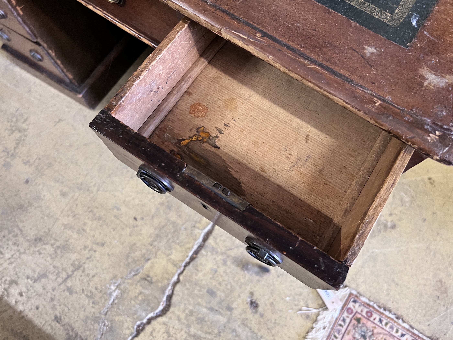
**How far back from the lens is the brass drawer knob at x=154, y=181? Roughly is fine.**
Approx. 0.56 metres.

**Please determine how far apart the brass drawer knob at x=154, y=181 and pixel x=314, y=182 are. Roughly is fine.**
Approx. 0.24 metres.

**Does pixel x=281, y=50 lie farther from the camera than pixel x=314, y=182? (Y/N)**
N.

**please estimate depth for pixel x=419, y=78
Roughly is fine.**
Approx. 0.53 metres.

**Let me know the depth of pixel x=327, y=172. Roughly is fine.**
Approx. 0.64 metres.

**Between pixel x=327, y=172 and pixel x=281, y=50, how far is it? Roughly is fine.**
Approx. 0.20 metres.

